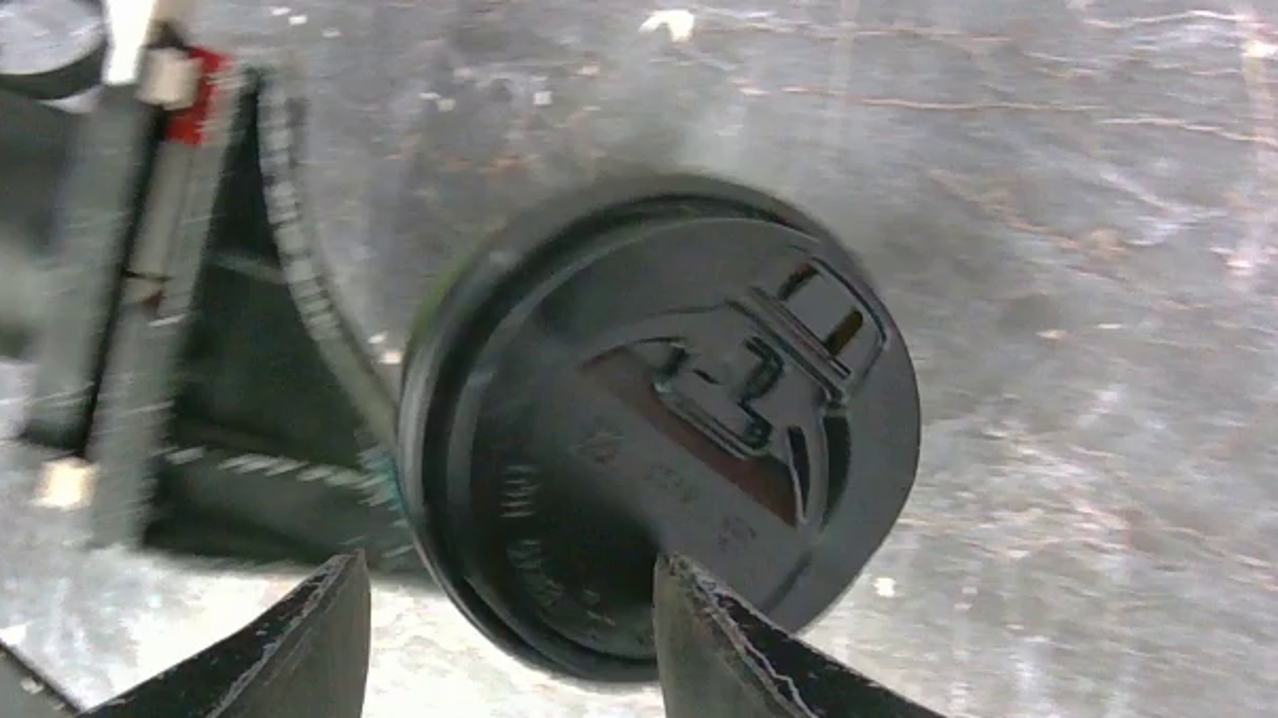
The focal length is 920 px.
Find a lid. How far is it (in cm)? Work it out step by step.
Pixel: (658, 397)
Edges: (408, 505), (899, 337)
Size in pixels = √((899 - 408)² + (505 - 337)²) = 519 px
Physical size ≈ 8.5 cm
Depth = focal length × physical size / size in pixels = 920 × 8.5 / 519 = 15.1 cm
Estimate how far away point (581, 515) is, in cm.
13.9
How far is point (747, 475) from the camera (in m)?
0.150
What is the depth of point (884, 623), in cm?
24.6
